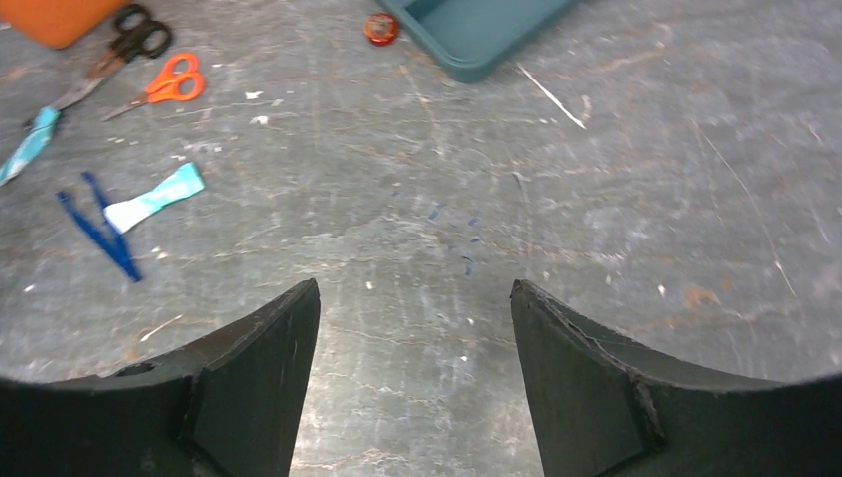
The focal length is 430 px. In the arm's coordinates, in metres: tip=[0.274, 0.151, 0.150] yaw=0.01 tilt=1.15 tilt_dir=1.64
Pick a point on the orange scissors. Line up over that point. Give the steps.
Orange scissors: at (162, 89)
Spot straight below the gripper: (443, 319)
Gap right in the image ≈ -0.230 m
Gap up in the image ≈ 0.188 m
Image right, in the arm's axes = (cos(yaw), sin(yaw)) = (cos(0.01), sin(0.01)) = (1.000, 0.010)
Image up, in the arm's axes = (-sin(yaw), cos(yaw)) = (-0.010, 1.000)
Move = gap right × image right + gap up × image up = -0.230 × (1.000, 0.010) + 0.188 × (-0.010, 1.000) = (-0.232, 0.186) m
Goal = tip + move = (0.274, 0.151) + (-0.232, 0.186) = (0.042, 0.337) m
Length of the move = √((-0.232)² + 0.186²) = 0.297 m
Lined up to begin with (within 0.02 m)? 0.297 ≥ 0.02, so no
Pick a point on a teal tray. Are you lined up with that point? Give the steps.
Teal tray: at (469, 32)
Spot straight below the gripper: (443, 319)
Gap right in the image ≈ 0.024 m
Gap up in the image ≈ 0.218 m
Image right, in the arm's axes = (cos(yaw), sin(yaw)) = (cos(0.01), sin(0.01)) = (1.000, 0.010)
Image up, in the arm's axes = (-sin(yaw), cos(yaw)) = (-0.010, 1.000)
Move = gap right × image right + gap up × image up = 0.024 × (1.000, 0.010) + 0.218 × (-0.010, 1.000) = (0.022, 0.218) m
Goal = tip + move = (0.274, 0.151) + (0.022, 0.218) = (0.296, 0.369) m
Length of the move = √(0.022² + 0.218²) = 0.219 m
Lined up (within 0.02 m)? 0.219 ≥ 0.02, so no
